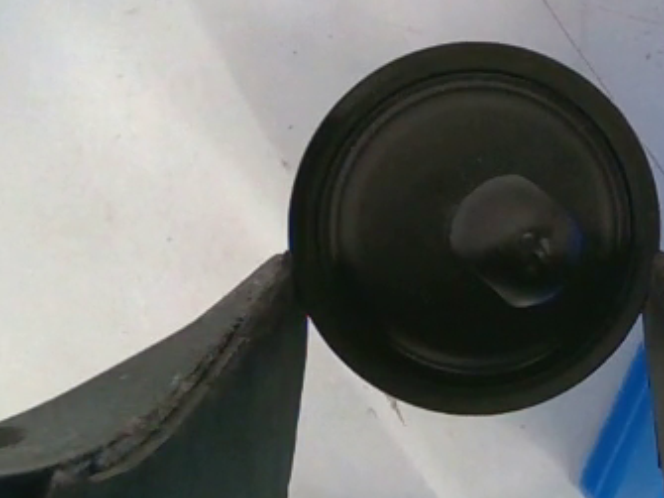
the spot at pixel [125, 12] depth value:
28 centimetres.
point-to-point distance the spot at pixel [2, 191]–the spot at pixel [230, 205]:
7 centimetres.
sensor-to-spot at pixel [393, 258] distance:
14 centimetres.
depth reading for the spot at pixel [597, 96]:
14 centimetres.
